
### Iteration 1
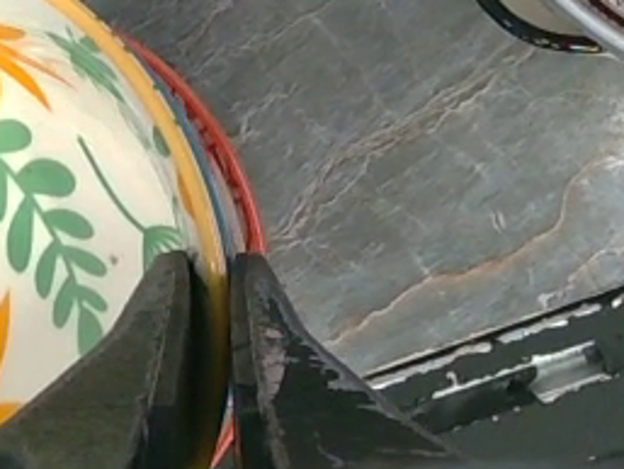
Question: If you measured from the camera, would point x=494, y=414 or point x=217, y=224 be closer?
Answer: point x=217, y=224

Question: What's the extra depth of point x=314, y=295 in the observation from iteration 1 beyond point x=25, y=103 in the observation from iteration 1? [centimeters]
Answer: 9.4


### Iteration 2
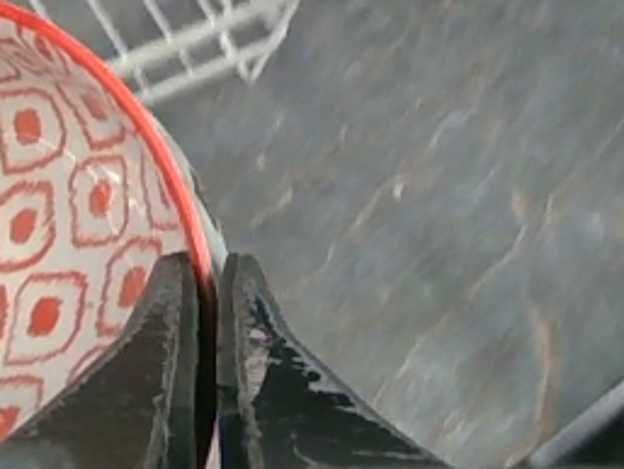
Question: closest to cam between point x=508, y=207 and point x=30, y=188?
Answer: point x=30, y=188

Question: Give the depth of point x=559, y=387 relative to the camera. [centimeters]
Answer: 52.7

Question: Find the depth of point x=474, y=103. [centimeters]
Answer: 57.5


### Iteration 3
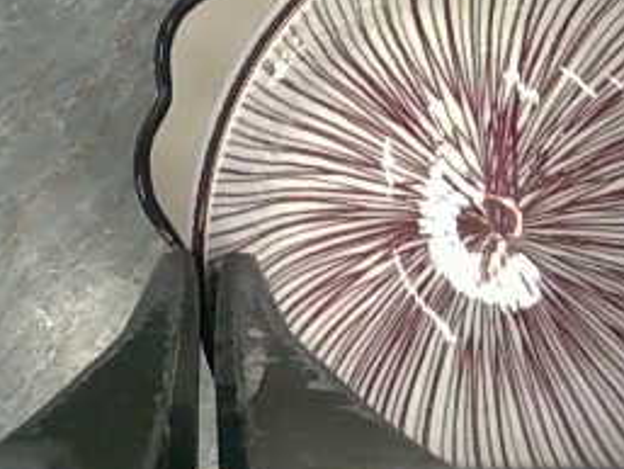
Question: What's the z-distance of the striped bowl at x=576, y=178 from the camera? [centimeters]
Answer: 17.9

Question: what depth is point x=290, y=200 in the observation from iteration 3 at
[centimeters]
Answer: 16.8

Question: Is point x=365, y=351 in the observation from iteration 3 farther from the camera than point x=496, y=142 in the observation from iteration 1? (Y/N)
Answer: N.

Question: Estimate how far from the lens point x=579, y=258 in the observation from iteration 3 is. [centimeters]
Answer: 18.3

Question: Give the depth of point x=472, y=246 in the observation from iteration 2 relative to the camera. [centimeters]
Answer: 54.1

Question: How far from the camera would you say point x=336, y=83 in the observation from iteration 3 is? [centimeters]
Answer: 16.3

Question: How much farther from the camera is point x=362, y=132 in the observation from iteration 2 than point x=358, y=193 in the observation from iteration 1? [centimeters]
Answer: 28.2

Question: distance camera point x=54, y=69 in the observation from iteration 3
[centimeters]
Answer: 26.0

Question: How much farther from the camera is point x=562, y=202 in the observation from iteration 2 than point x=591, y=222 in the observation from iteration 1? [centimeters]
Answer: 31.1

